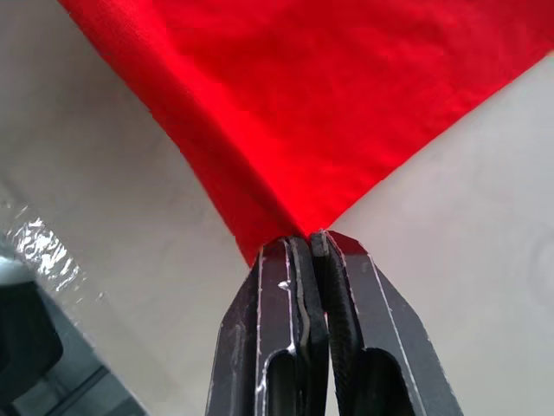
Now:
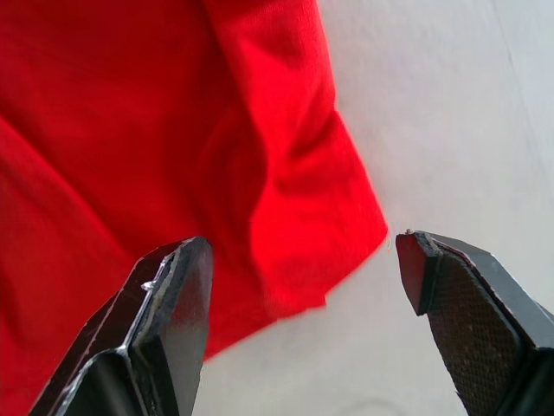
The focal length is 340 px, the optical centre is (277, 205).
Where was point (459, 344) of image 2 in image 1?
on the gripper
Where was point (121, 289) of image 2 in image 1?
on the gripper
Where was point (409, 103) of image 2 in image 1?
out of view
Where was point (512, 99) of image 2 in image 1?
out of view
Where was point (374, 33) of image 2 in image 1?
out of view
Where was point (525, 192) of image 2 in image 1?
out of view
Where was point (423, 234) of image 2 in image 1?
on the gripper
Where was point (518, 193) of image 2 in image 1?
out of view
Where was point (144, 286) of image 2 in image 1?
on the gripper
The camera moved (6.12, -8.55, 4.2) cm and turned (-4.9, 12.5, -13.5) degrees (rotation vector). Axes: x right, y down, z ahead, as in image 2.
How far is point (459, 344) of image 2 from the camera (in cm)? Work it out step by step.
Same point in image 1: it moves with the camera, so can't triangulate
Depth: about 7.5 cm
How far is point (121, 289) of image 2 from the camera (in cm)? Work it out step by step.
Same point in image 1: it moves with the camera, so can't triangulate
Depth: about 6.7 cm
